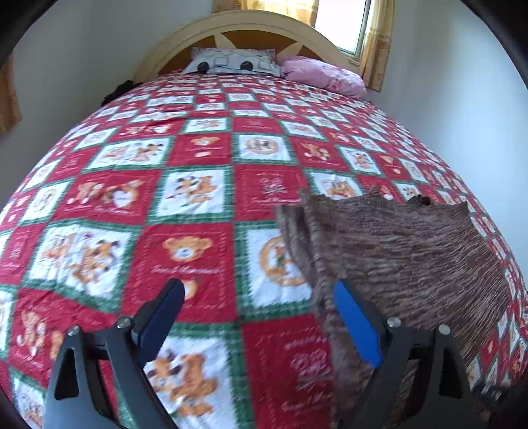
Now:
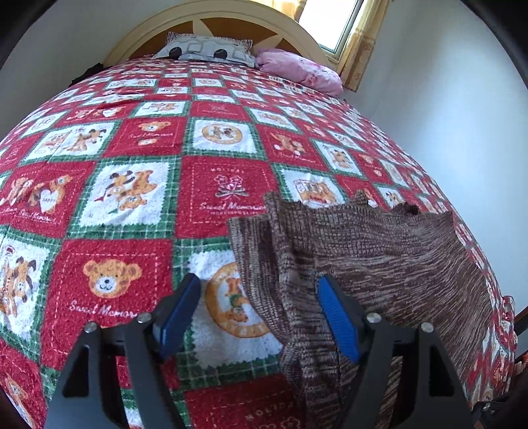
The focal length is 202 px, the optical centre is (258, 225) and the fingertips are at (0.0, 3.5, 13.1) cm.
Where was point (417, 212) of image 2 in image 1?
[429, 202]
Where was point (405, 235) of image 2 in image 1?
[414, 221]
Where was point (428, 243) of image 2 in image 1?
[438, 228]
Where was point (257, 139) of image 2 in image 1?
[290, 149]
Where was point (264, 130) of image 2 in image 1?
[295, 141]
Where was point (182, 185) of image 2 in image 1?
[237, 186]
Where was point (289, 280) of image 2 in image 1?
[318, 246]
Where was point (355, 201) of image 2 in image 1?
[369, 194]
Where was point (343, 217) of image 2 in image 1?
[358, 205]
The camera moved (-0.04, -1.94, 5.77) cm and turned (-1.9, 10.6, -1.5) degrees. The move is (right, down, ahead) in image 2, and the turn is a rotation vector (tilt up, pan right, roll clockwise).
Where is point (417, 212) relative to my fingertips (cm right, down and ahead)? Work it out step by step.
In image 1: (429, 202)
Lens distortion: too large to triangulate
Estimated depth: about 23.0 cm
Right of the camera: about 23.5 cm
Down from the camera: about -1.9 cm
Offset = (right, down, depth) - fingertips = (23.5, -1.9, 23.0) - (0.0, 3.5, 13.1) = (23.5, -5.4, 9.9) cm
If I closed now, would that point be between the fingertips? no
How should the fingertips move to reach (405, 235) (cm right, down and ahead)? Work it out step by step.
In image 1: (414, 221)
Lens distortion: too large to triangulate
Estimated depth: about 18.4 cm
Right of the camera: about 16.6 cm
Down from the camera: about 1.2 cm
Offset = (right, down, depth) - fingertips = (16.6, 1.2, 18.4) - (0.0, 3.5, 13.1) = (16.6, -2.3, 5.3) cm
If I closed now, would that point be between the fingertips? no
